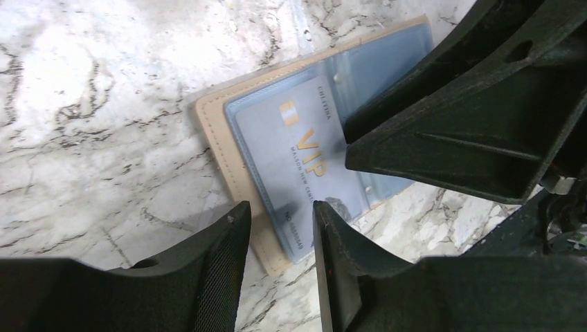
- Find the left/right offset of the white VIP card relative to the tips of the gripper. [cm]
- 0.4 centimeters to the right
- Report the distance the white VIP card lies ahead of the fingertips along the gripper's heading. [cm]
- 3.5 centimeters
